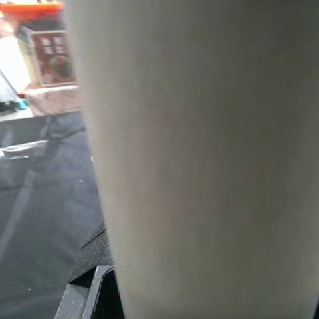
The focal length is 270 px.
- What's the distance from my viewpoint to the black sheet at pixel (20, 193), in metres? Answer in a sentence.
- The black sheet at pixel (20, 193) appears at a camera distance of 0.473 metres.
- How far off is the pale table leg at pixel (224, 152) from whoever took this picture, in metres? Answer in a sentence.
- The z-distance from the camera to the pale table leg at pixel (224, 152) is 0.045 metres.
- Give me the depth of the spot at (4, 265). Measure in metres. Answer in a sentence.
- Looking through the camera, the spot at (4, 265) is about 0.330 metres away.
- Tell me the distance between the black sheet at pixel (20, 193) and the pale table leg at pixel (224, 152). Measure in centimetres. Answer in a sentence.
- The distance separating the black sheet at pixel (20, 193) and the pale table leg at pixel (224, 152) is roughly 50.0 centimetres.
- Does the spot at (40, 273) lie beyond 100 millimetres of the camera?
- Yes
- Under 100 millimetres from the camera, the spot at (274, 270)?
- Yes
